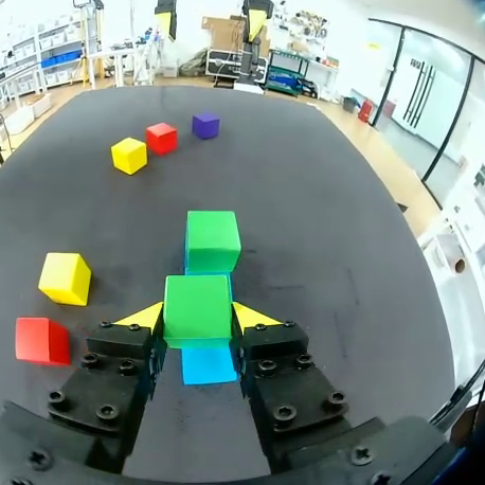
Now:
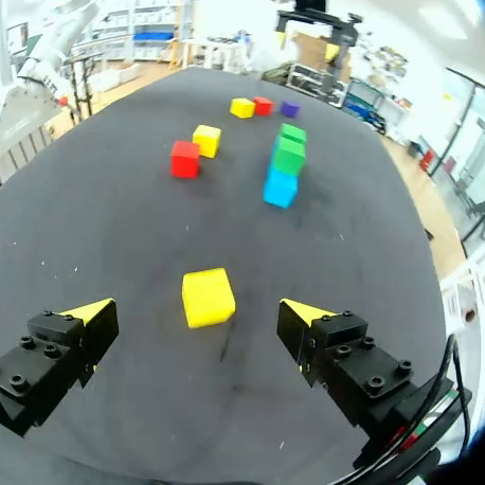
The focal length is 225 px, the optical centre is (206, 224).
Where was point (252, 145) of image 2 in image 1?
[148, 240]
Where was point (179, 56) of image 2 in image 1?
[89, 73]
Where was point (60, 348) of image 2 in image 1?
on the gripper
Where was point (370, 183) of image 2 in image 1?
[350, 223]
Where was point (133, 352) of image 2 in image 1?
out of view
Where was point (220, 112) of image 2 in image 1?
[97, 173]
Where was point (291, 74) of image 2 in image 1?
[208, 61]
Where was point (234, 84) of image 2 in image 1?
[126, 103]
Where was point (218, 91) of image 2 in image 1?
[101, 126]
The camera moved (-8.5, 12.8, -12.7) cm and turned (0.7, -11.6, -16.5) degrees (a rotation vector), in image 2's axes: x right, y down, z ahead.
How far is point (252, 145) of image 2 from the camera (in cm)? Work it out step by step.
In image 1: (148, 240)
Lens distortion: too large to triangulate
Depth by eye ~ 32.4 cm
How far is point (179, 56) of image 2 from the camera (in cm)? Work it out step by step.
In image 1: (89, 73)
Lens distortion: too large to triangulate
Depth by eye ~ 363.7 cm
